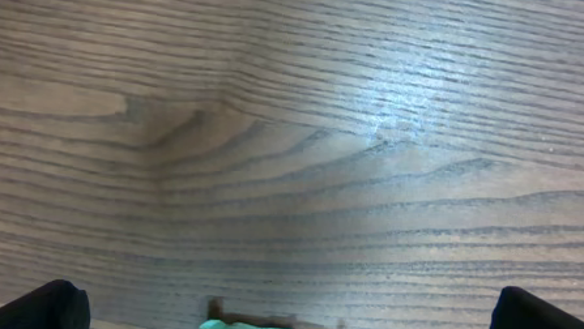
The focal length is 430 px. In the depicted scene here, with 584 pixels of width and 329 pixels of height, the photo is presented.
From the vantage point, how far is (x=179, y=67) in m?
0.21

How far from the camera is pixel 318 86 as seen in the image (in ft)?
0.69

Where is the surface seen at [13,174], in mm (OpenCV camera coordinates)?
(-147, 5, 219)

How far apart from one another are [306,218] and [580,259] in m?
0.14

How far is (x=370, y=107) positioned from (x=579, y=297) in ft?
0.48

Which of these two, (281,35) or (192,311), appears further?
(192,311)

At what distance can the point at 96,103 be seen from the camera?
0.21 metres

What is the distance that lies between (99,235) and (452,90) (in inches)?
7.71

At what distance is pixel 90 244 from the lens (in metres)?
0.22

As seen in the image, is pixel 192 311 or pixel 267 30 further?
pixel 192 311

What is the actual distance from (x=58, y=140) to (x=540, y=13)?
0.25m

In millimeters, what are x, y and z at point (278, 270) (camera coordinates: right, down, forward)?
(-7, 56, 224)

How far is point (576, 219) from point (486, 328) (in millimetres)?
72

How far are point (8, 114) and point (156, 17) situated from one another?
0.09 m

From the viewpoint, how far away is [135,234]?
8.76 inches

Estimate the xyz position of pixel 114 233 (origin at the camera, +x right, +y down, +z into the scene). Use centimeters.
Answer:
(-9.4, 3.6, 22.2)

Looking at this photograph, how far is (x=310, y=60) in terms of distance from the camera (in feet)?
0.69

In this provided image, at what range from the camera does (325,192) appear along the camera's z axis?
218 mm

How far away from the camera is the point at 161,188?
21.9cm

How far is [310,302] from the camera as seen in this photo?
0.741 feet
